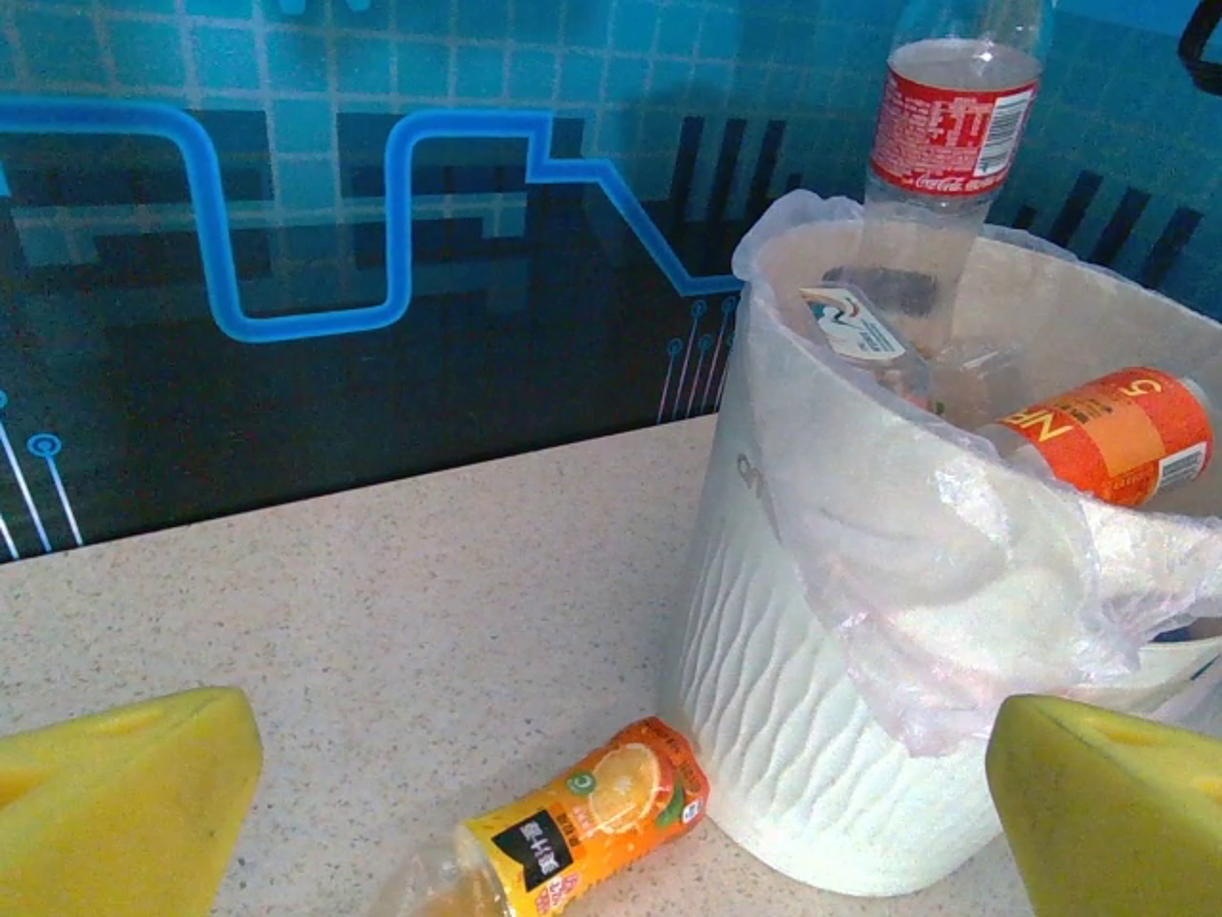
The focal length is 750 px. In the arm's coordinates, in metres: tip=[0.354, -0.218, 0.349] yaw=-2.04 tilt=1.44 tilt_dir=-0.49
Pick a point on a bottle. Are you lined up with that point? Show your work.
Bottle: pixel (1127, 438)
Going straight down, the gripper lands: below the picture
Error right in the picture ≈ 0.219 m
Error up in the picture ≈ 0.201 m
Picture right, in the arm's axes = (cos(yaw), sin(yaw)) = (cos(-2.04), sin(-2.04)) = (-0.452, -0.892)
Picture up, in the arm's axes = (-sin(yaw), cos(yaw)) = (0.892, -0.452)
Move = error right × picture right + error up × picture up = 0.219 × (-0.452, -0.892) + 0.201 × (0.892, -0.452) = (0.080, -0.286) m
Goal = tip + move = (0.354, -0.218) + (0.080, -0.286) = (0.434, -0.504) m
Distance to move = √(0.080² + (-0.286)²) = 0.297 m
Lined up (within 0.02 m)? 0.297 ≥ 0.02, so no
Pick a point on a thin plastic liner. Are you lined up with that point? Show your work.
Thin plastic liner: pixel (974, 583)
Going straight down, the gripper lands: below the picture
Error right in the picture ≈ 0.129 m
Error up in the picture ≈ 0.120 m
Picture right, in the arm's axes = (cos(yaw), sin(yaw)) = (cos(-2.04), sin(-2.04)) = (-0.452, -0.892)
Picture up, in the arm's axes = (-sin(yaw), cos(yaw)) = (0.892, -0.452)
Move = error right × picture right + error up × picture up = 0.129 × (-0.452, -0.892) + 0.120 × (0.892, -0.452) = (0.049, -0.169) m
Goal = tip + move = (0.354, -0.218) + (0.049, -0.169) = (0.403, -0.387) m
Distance to move = √(0.049² + (-0.169)²) = 0.176 m
Lined up (within 0.02 m)? 0.176 ≥ 0.02, so no
